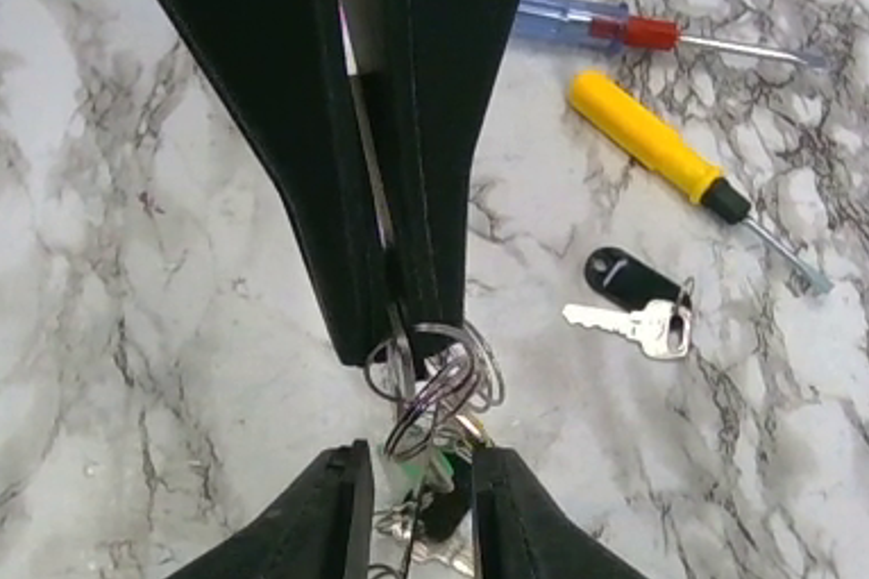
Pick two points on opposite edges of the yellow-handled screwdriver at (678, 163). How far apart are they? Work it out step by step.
Actual span ≈ 14.5 cm
Opposite edges: (574, 80), (830, 283)
Span in pixels = sqrt((830 - 574)^2 + (283 - 80)^2) = 327 px
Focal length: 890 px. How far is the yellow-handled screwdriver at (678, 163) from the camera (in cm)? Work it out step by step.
Distance from the camera = focal length * actual span / span in pixels = 890 * 14.5 / 327 = 39.5 cm
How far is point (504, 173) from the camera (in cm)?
39.9
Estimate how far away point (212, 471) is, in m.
0.33
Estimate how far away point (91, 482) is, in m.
0.33
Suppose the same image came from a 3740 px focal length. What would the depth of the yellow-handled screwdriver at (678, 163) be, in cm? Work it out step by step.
Distance from the camera = focal length * actual span / span in pixels = 3740 * 14.5 / 327 = 165.8 cm
